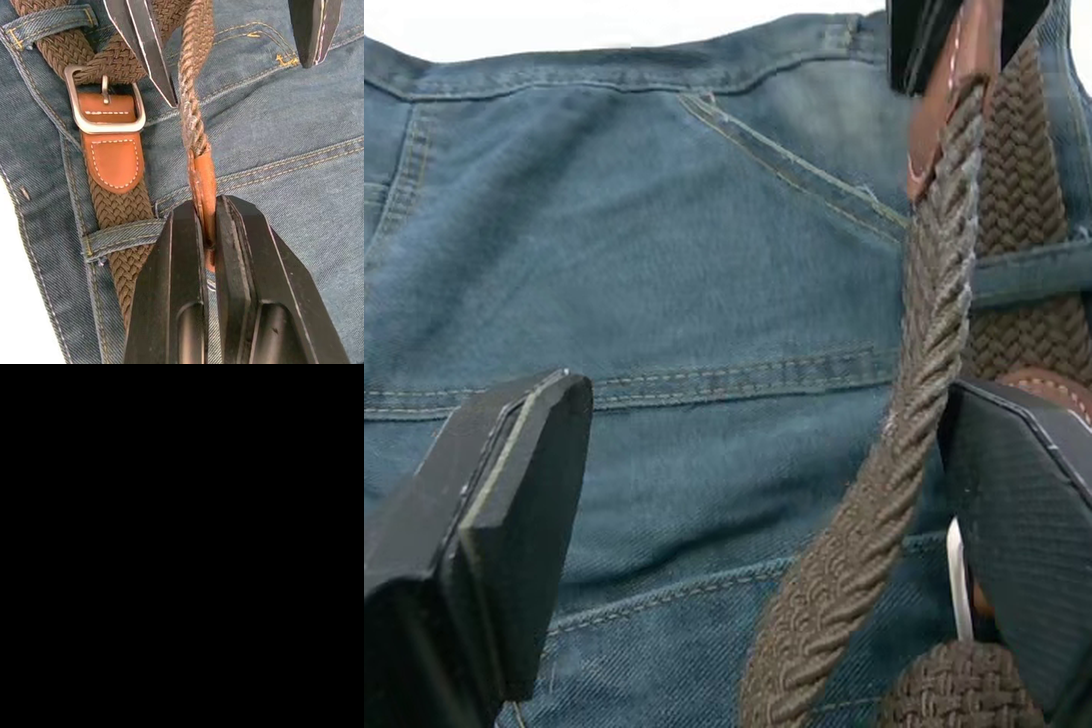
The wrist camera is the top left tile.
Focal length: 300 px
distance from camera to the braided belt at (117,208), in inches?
Around 6 in.
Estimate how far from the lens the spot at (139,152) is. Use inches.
Around 7 in.
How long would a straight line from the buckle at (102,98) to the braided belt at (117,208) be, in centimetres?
Around 6 cm.
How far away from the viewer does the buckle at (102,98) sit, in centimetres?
Around 16 cm.
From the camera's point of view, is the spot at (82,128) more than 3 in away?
Yes.
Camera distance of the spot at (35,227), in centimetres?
Around 16 cm.
